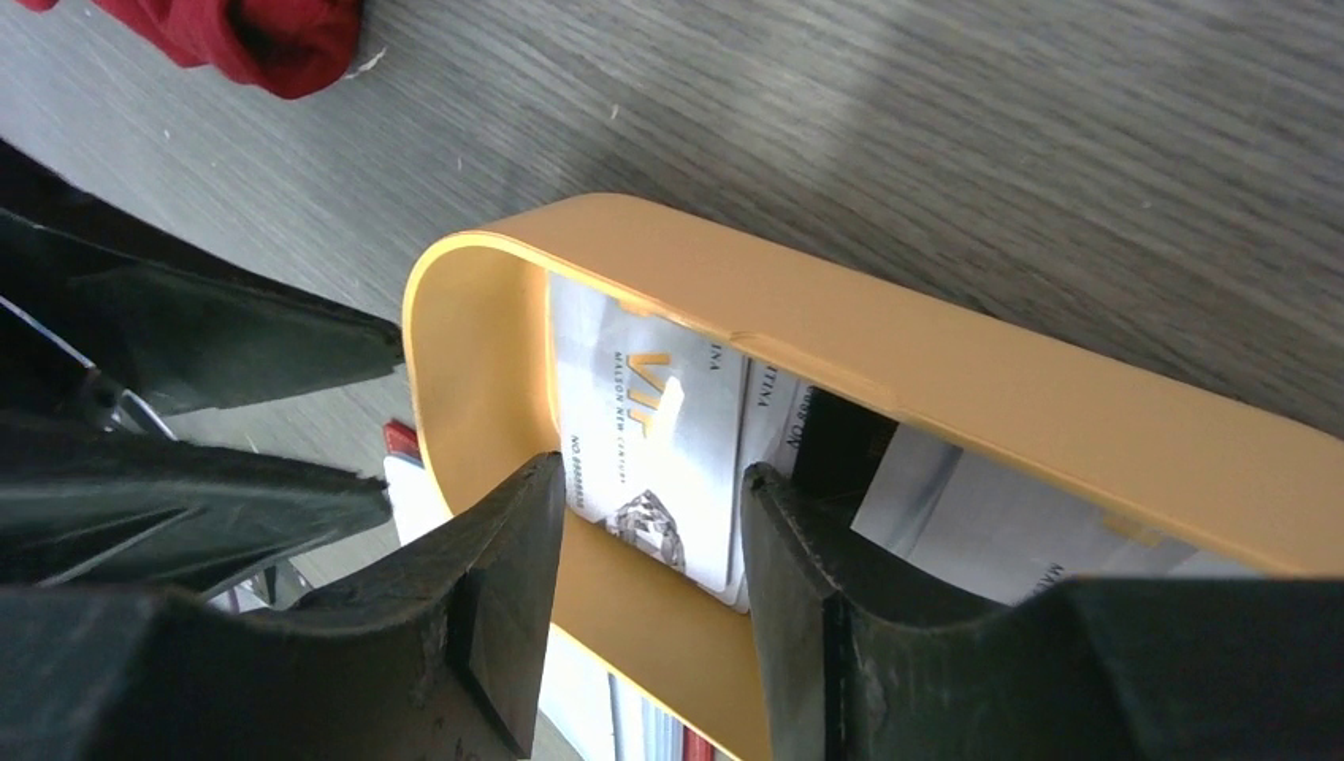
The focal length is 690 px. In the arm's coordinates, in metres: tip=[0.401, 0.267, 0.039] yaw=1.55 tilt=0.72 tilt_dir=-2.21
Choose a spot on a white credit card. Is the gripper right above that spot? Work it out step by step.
White credit card: pixel (650, 381)
Where the gripper would land: (678, 449)
Error right in the image ~ -0.007 m
Error up in the image ~ 0.016 m
Image right, in the arm's axes = (cos(yaw), sin(yaw)) = (cos(1.55), sin(1.55)) = (0.021, 1.000)
Image up, in the arm's axes = (-sin(yaw), cos(yaw)) = (-1.000, 0.021)
Move = error right * image right + error up * image up = -0.007 * (0.021, 1.000) + 0.016 * (-1.000, 0.021) = (-0.016, -0.007) m
Goal = tip + move = (0.401, 0.267) + (-0.016, -0.007) = (0.385, 0.260) m
Length of the move = sqrt((-0.016)**2 + (-0.007)**2) = 0.017 m
Lined up (within 0.02 m)? 0.017 < 0.02, so yes
